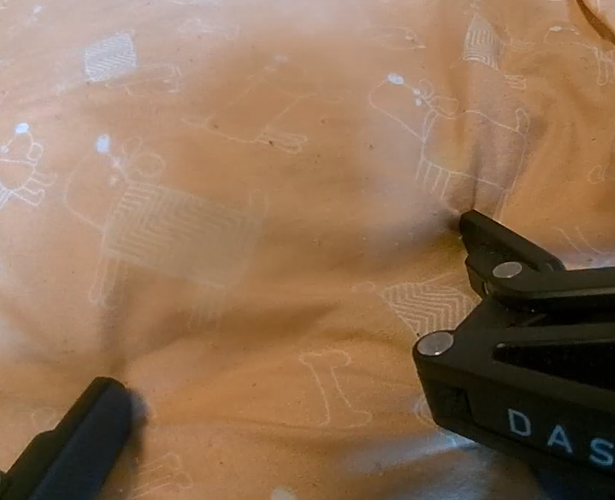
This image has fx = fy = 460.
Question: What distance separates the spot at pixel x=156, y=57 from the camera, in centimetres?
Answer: In this image, the depth of the spot at pixel x=156, y=57 is roughly 14.6 cm.

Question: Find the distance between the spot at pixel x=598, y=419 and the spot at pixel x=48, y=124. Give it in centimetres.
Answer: From the spot at pixel x=598, y=419 to the spot at pixel x=48, y=124 it is 15.9 cm.

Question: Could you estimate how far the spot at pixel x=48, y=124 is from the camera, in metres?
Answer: The range from the camera to the spot at pixel x=48, y=124 is 0.127 m.

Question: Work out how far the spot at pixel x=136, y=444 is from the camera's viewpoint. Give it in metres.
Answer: The camera sees the spot at pixel x=136, y=444 at a depth of 0.101 m.

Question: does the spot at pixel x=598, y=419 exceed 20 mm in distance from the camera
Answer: Yes.

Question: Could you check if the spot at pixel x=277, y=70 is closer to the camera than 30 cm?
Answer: Yes.

